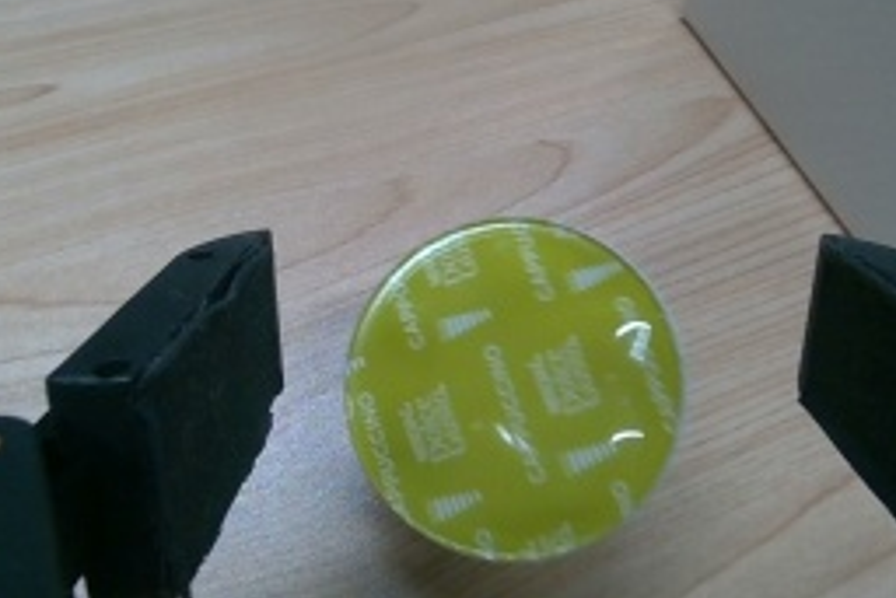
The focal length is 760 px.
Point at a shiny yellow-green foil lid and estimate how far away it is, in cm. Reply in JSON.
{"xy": [516, 393], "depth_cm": 11.5}
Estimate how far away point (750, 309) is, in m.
0.169
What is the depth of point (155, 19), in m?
0.208
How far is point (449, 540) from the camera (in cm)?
11.1
